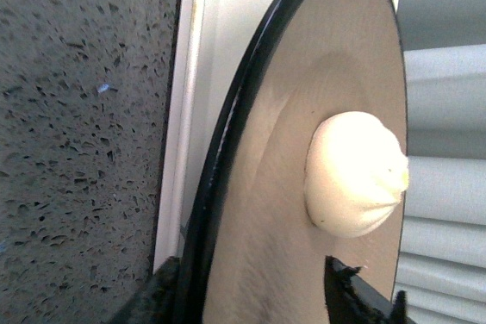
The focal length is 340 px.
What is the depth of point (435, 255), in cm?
32.6
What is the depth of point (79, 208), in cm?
9.5
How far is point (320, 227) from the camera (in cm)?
15.6
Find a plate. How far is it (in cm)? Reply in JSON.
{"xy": [287, 196], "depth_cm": 13.7}
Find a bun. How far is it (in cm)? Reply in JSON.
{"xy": [356, 173], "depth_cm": 13.7}
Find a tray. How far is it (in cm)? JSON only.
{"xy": [202, 109], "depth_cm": 12.1}
